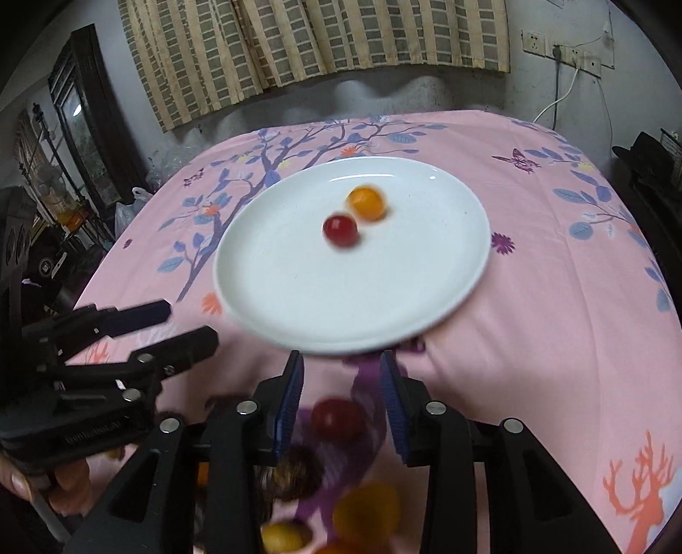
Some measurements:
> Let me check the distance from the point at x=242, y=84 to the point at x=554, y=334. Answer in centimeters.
95.1
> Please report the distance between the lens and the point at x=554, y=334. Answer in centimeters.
14.9
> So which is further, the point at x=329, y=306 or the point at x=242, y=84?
point at x=242, y=84
